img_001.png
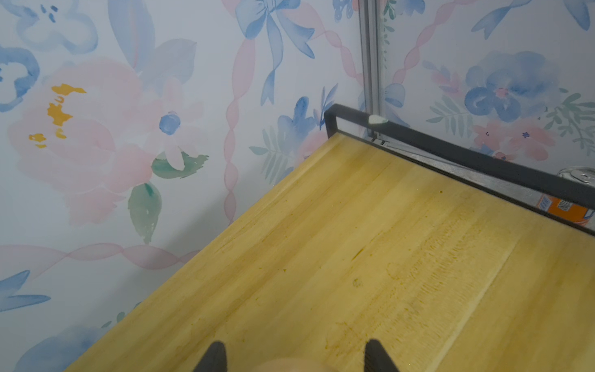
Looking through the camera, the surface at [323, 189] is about 203 millimetres away.
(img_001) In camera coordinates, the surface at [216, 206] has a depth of 486 millimetres.
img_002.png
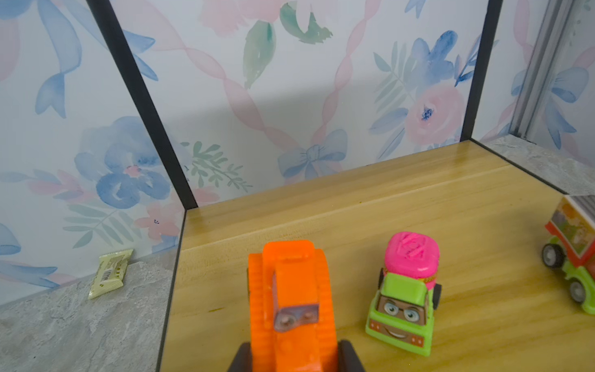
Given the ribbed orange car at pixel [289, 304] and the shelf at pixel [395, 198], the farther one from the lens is the shelf.
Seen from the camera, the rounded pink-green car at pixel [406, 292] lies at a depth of 126 millimetres.
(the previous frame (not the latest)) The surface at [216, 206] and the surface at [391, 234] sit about 379 millimetres from each other.
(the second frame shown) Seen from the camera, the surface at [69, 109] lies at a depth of 367 millimetres.
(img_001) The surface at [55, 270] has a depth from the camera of 332 millimetres.
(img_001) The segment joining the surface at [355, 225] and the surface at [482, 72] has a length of 551 millimetres.
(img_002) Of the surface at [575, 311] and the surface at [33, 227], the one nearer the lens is the surface at [575, 311].
